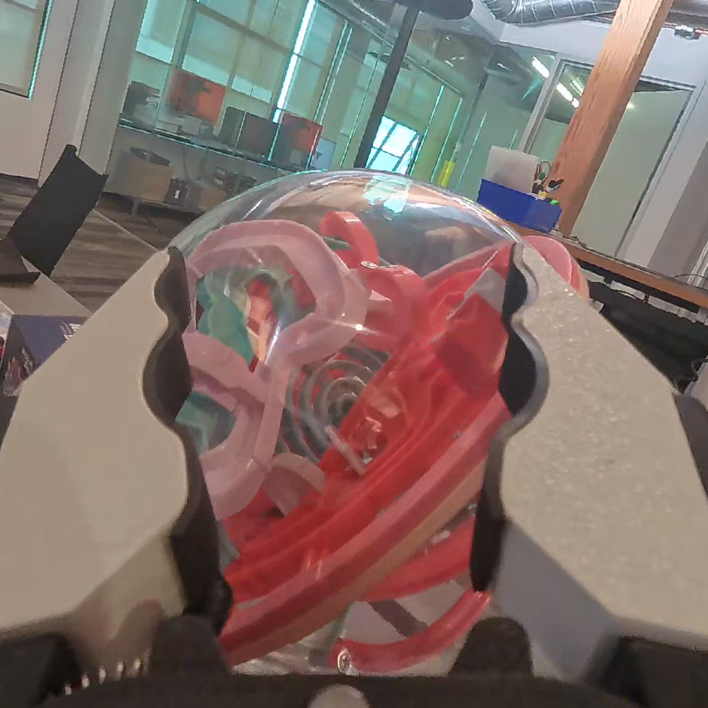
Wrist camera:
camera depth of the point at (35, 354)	35.2 inches
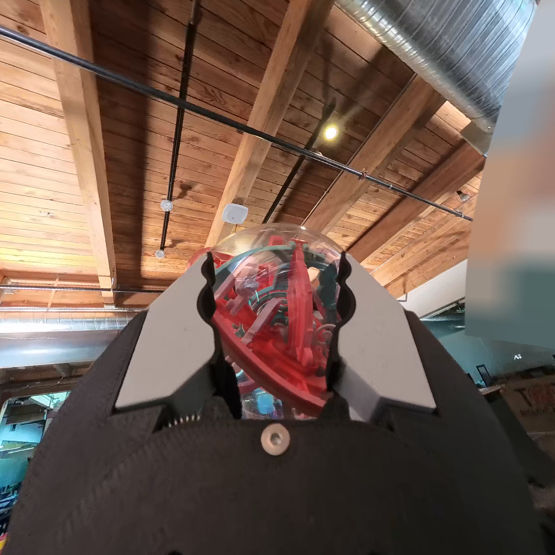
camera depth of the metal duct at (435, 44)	48.1 inches
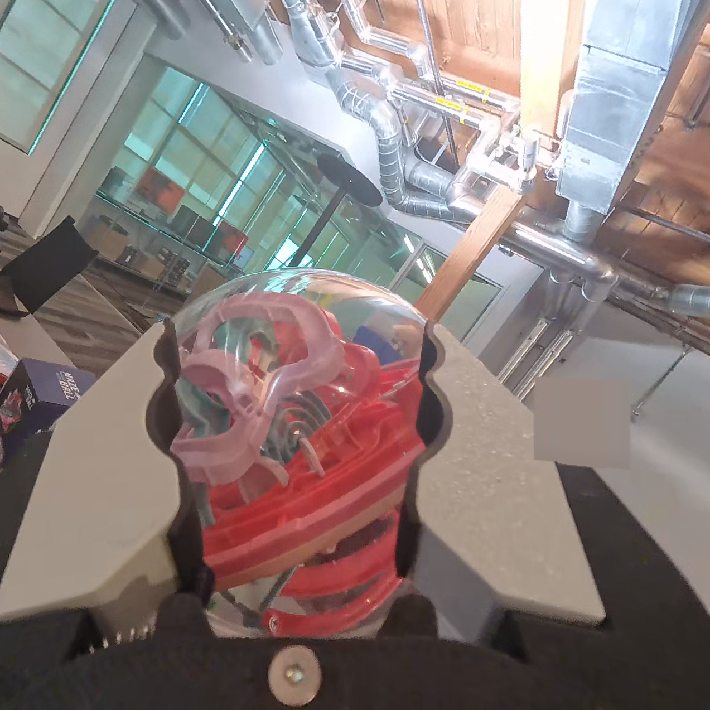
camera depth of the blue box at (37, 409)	31.4 inches
